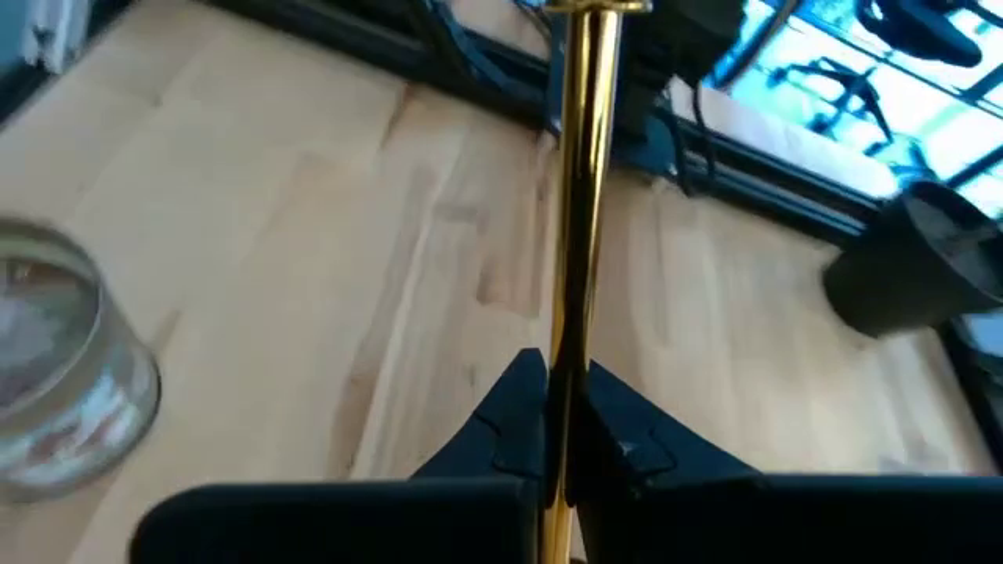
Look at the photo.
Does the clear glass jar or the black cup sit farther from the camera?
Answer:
the black cup
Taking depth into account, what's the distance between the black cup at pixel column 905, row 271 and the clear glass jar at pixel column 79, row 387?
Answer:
49.9 cm
